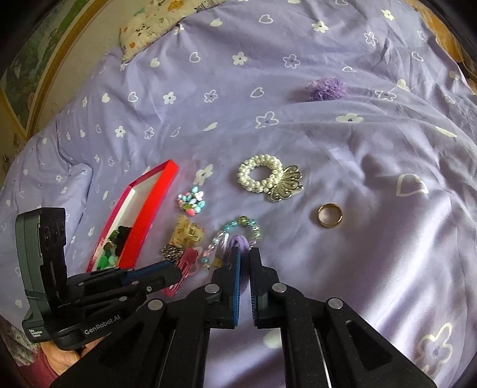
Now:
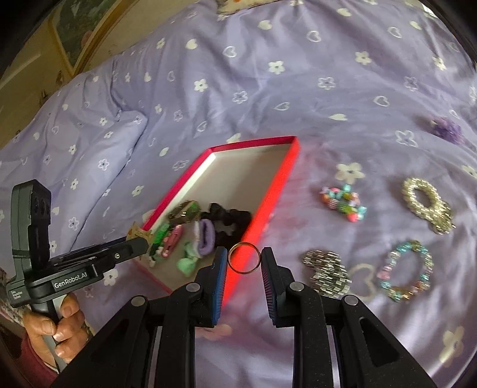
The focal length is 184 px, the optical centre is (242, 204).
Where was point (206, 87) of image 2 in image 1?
[124, 132]
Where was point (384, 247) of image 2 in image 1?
[212, 230]
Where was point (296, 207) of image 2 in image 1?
[164, 216]
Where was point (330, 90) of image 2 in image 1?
[213, 102]
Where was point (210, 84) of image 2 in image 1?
[126, 128]
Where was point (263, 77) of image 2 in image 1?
[161, 111]
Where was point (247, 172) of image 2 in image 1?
[147, 197]
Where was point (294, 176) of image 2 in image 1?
[169, 192]
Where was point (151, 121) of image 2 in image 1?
[95, 170]
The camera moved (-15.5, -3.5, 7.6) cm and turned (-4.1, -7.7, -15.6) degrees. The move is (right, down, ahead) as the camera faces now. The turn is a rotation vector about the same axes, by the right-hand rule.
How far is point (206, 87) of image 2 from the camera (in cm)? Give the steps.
In image 1: (124, 132)
Lens distortion: too large to triangulate
Estimated depth ≈ 47.7 cm
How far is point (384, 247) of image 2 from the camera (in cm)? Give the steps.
In image 1: (212, 230)
Lens distortion: too large to triangulate
Estimated depth ≈ 14.1 cm
